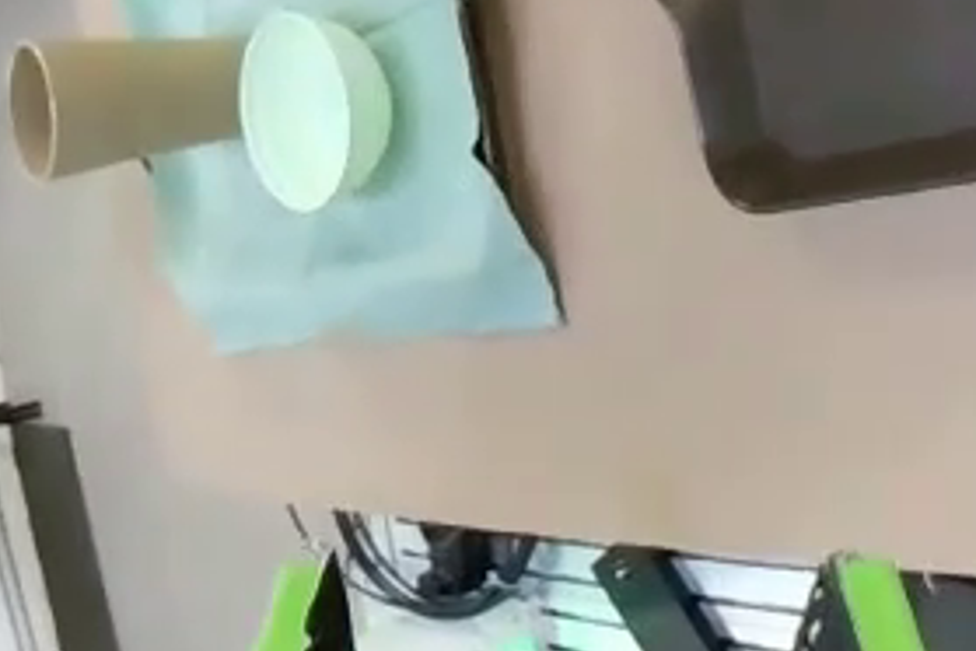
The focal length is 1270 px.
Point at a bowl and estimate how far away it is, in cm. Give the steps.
Location: (316, 85)
Opposite edges: (316, 19), (316, 208)
Size in the image = 208 - 19 = 189 px
Actual size ≈ 10.5 cm
Distance from the camera = focal length * actual size / size in the image = 1270 * 10.5 / 189 = 70.6 cm
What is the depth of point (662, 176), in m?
0.59
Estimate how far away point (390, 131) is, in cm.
69.6
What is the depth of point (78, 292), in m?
3.36
